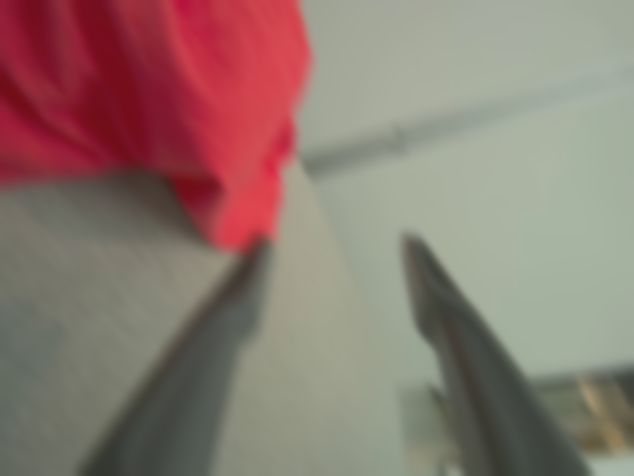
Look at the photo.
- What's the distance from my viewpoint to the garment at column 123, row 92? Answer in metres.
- ~0.105 metres
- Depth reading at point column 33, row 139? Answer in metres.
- ~0.109 metres
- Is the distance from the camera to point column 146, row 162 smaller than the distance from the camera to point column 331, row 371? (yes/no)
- yes
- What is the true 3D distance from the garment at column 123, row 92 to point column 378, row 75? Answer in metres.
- ~0.635 metres
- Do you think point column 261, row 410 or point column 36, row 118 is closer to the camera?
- point column 36, row 118
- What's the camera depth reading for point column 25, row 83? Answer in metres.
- ~0.096 metres
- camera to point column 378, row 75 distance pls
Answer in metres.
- ~0.641 metres
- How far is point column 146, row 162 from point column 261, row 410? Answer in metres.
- ~0.193 metres
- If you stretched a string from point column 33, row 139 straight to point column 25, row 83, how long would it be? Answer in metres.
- ~0.020 metres
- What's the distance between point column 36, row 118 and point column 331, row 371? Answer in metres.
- ~0.336 metres
